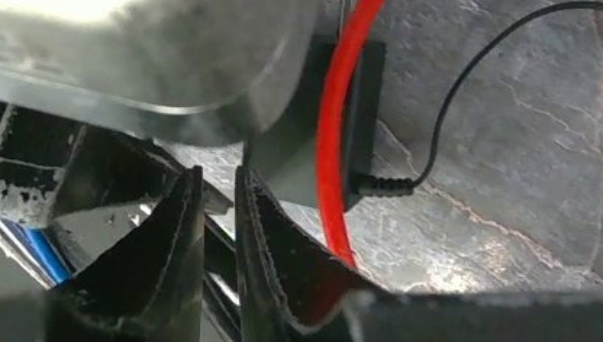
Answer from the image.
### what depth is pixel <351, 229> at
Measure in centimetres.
Pixel <351, 229> sits 20.9 centimetres from the camera.

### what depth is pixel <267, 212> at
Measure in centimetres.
Pixel <267, 212> sits 11.2 centimetres from the camera.

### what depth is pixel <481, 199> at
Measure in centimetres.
Pixel <481, 199> sits 19.1 centimetres from the camera.

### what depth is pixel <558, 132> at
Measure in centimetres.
Pixel <558, 132> sits 17.9 centimetres from the camera.

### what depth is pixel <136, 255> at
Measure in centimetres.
Pixel <136, 255> sits 9.0 centimetres from the camera.

